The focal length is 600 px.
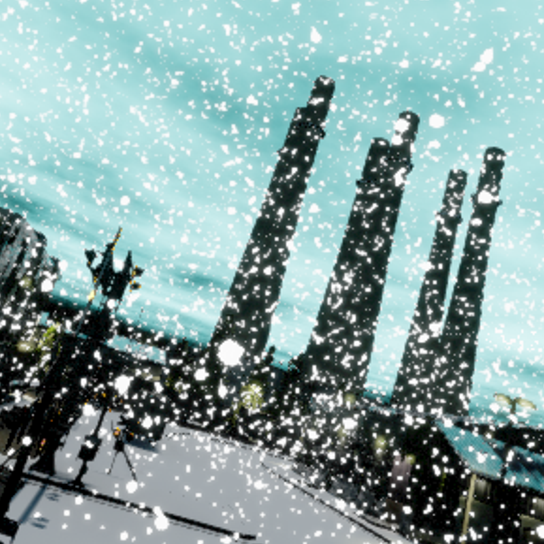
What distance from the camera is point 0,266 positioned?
2515 inches

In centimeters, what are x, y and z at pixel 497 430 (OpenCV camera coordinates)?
(1678, 1134, 4599)

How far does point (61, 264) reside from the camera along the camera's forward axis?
10.7 metres

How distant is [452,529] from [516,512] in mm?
5218

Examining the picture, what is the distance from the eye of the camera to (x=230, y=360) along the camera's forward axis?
4326 millimetres

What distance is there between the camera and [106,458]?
3933 centimetres

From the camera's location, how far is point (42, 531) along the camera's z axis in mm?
19608

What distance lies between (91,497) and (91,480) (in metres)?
2.50

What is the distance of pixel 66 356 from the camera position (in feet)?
38.0

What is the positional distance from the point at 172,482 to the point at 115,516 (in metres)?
10.9

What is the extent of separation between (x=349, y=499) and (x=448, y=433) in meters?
15.4

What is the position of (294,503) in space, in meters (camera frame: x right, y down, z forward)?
(1.71, 16.15, 45.55)

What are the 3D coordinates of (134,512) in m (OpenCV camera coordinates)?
(-5.53, 9.56, 26.13)

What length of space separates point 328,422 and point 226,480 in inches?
881

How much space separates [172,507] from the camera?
2830cm

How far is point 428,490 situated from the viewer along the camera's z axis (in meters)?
43.9

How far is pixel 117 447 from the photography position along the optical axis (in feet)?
104

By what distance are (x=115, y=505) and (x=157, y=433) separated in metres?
21.3
